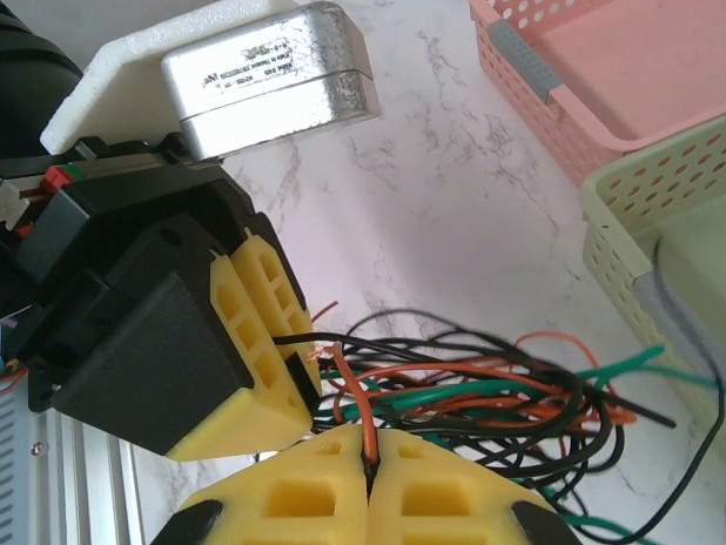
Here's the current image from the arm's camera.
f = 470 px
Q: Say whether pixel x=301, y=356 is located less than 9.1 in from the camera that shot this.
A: Yes.
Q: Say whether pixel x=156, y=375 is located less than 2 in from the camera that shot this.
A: No.
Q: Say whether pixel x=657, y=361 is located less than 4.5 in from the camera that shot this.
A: No.
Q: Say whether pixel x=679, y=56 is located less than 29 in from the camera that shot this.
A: Yes.
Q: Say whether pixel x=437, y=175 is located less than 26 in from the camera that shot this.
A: Yes.
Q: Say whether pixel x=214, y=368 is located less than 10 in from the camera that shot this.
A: Yes.
